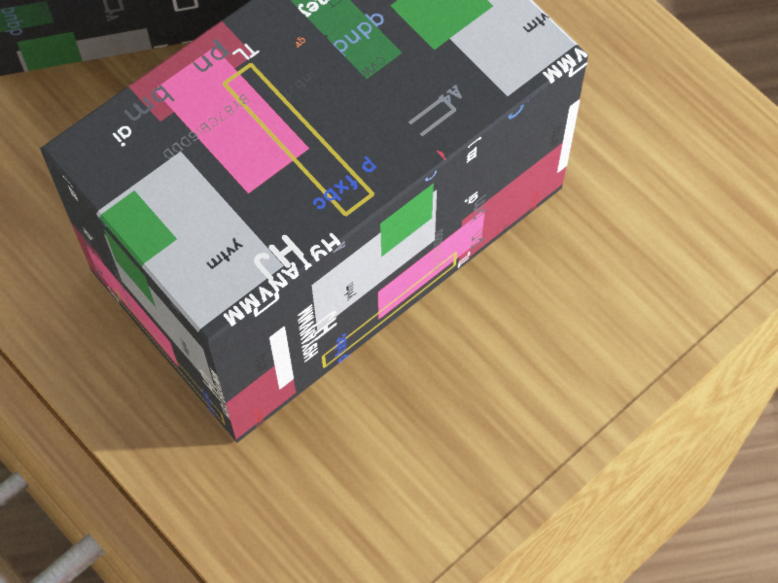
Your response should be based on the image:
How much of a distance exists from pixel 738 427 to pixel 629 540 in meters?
0.060

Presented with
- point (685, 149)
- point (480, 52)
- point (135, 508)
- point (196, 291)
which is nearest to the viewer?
point (196, 291)

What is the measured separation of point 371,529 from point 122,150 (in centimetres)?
12.0

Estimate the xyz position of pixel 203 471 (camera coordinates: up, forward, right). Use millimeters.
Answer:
(-48, 447, -50)

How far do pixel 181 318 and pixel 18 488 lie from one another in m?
0.308

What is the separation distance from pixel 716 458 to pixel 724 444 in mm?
15

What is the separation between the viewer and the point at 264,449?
1.473ft

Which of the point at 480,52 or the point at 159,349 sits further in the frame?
the point at 159,349

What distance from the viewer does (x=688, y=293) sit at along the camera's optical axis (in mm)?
466

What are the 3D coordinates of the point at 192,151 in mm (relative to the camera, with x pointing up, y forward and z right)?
(34, 400, -47)

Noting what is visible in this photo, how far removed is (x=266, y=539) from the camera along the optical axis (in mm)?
439

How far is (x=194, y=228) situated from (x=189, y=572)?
10.5cm

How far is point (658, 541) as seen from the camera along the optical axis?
0.718 m

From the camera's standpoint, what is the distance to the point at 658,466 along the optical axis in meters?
0.529

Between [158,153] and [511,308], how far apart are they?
0.116 meters

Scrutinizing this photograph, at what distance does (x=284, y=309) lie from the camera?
1.307ft

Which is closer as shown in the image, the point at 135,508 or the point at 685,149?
the point at 135,508

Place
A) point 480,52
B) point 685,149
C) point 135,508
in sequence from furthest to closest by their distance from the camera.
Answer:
point 685,149 > point 135,508 > point 480,52

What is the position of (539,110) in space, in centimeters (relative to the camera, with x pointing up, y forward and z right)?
(4.5, 41.7, 3.7)

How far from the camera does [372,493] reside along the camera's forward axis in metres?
0.444

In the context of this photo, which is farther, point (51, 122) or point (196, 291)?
point (51, 122)

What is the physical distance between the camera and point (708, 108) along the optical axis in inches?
19.26

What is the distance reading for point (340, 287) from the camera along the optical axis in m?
0.414
